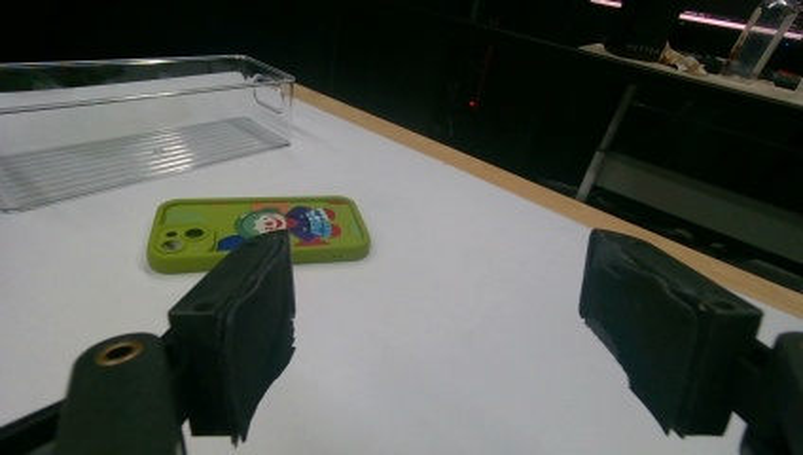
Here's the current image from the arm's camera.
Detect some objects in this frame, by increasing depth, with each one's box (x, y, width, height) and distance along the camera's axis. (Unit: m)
- green phone case: [148, 195, 221, 78], 0.285 m
- clear plastic bin: [0, 55, 294, 157], 0.374 m
- clear bottle: [722, 0, 77, 82], 0.982 m

